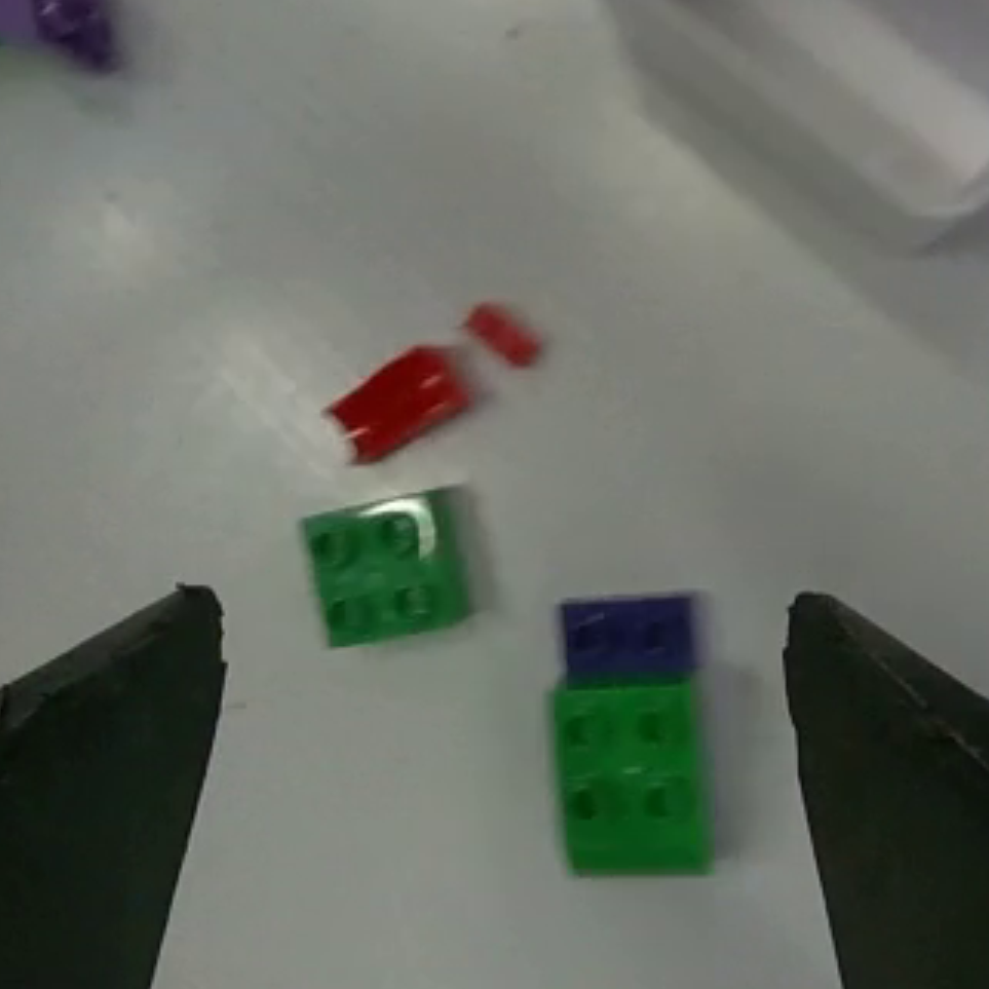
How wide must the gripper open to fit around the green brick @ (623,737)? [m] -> Roughly 0.031 m
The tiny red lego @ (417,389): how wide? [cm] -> Roughly 1.8 cm
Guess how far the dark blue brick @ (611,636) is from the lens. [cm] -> Roughly 27.7 cm
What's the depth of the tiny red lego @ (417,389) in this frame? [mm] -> Roughly 282 mm
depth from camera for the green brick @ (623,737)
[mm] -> Roughly 260 mm
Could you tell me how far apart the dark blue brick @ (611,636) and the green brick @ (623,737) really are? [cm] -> Roughly 2.6 cm
